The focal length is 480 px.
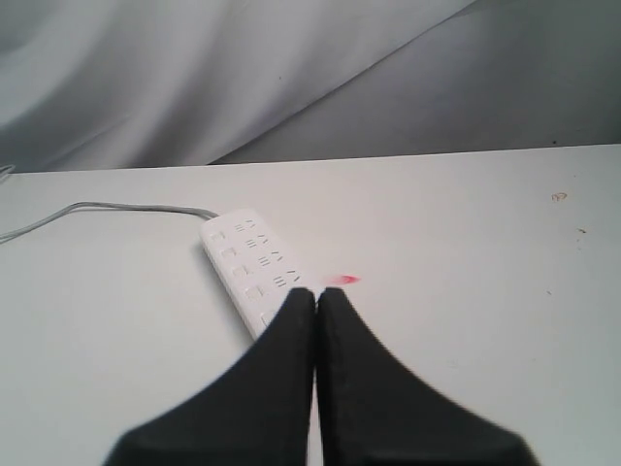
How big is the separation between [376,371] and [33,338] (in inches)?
19.27

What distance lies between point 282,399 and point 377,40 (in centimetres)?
79.3

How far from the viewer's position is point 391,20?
2.508ft

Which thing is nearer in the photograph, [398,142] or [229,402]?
[229,402]

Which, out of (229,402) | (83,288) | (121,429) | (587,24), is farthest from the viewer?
(587,24)

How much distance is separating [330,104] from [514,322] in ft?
1.946

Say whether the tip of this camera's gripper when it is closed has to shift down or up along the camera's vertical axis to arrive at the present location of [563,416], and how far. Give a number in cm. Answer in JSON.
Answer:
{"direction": "down", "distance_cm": 9.3}

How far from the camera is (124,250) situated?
0.589 m

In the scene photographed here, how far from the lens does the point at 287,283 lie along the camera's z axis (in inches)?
17.03

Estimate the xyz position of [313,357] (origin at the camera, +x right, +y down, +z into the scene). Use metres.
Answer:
(0.001, 0.031, 0.101)

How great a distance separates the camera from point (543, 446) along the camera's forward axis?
11.22 inches

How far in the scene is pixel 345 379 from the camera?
74mm

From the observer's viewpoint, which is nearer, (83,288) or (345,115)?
(83,288)

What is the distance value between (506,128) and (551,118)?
0.069 m

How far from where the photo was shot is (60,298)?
20.57 inches

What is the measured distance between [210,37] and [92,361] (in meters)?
0.614

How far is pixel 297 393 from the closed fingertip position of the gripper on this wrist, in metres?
0.051

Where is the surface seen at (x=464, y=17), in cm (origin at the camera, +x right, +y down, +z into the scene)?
(23.7, -29.8, 73.9)

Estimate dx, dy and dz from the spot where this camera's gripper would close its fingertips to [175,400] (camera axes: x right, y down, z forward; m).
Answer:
(-0.104, 0.109, 0.246)

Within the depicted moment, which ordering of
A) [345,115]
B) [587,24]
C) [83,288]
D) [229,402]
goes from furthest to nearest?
[345,115], [587,24], [83,288], [229,402]

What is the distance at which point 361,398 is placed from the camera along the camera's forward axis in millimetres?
68

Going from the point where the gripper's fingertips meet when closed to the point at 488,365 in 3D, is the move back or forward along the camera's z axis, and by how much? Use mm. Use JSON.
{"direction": "forward", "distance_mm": 222}

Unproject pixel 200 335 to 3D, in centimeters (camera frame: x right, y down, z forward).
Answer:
(-9.7, 10.9, 42.6)

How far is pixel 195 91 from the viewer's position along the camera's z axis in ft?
3.042

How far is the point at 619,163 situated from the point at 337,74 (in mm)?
459

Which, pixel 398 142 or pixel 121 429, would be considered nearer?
pixel 121 429

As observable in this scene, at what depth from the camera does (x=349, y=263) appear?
48.1 cm
